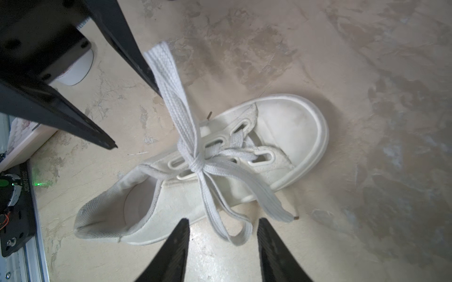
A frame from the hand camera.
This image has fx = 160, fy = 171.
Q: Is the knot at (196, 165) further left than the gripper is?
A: Yes.
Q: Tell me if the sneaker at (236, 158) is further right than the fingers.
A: Yes.
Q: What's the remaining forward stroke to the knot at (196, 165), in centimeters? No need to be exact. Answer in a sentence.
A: Along the tool axis, the knot at (196, 165) sits beyond the tool tip by 5 centimeters.
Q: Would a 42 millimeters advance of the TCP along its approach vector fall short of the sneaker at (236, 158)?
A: Yes.
